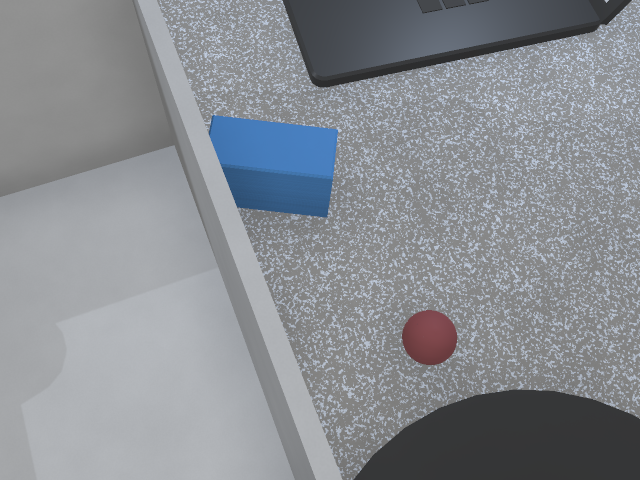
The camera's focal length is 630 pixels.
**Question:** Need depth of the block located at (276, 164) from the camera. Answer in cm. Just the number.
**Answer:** 36.3

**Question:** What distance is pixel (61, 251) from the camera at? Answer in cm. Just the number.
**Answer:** 38.8

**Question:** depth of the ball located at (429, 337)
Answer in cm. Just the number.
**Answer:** 35.0

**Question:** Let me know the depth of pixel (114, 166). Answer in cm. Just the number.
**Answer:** 41.4

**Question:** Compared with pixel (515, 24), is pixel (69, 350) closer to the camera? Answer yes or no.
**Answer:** Yes.

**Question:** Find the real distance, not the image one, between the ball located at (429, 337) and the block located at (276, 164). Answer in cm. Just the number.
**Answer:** 13.1

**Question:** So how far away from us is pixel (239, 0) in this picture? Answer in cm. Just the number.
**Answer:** 48.1

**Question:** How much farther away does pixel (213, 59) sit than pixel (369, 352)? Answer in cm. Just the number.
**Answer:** 8.2

